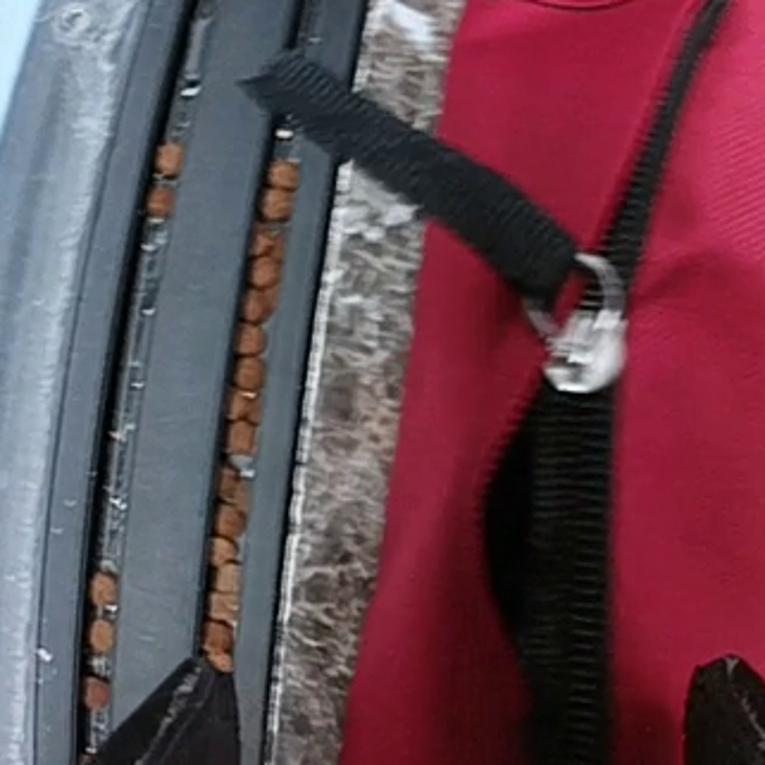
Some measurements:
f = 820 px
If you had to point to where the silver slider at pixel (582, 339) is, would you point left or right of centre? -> right
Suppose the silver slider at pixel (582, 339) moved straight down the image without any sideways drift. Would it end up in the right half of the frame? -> yes
